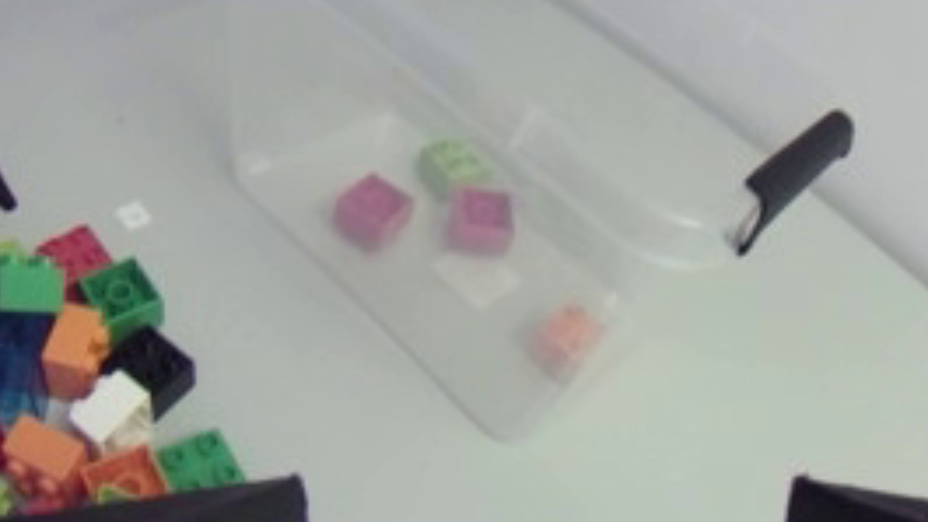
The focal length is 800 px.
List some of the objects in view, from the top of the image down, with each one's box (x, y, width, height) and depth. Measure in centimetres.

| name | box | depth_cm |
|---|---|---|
| green toy brick | [417, 140, 80, 60] | 29.9 |
| pink toy brick | [336, 175, 77, 77] | 35.0 |
| pink toy brick | [445, 186, 70, 70] | 30.4 |
| red toy brick | [35, 224, 77, 77] | 33.6 |
| green toy brick | [81, 259, 84, 88] | 33.6 |
| orange toy brick | [42, 305, 67, 94] | 29.3 |
| pink toy brick | [532, 305, 70, 77] | 30.8 |
| white toy brick | [70, 371, 84, 84] | 28.1 |
| orange toy brick | [4, 417, 84, 84] | 25.6 |
| green toy brick | [158, 431, 87, 59] | 29.5 |
| orange toy brick | [84, 445, 84, 56] | 28.4 |

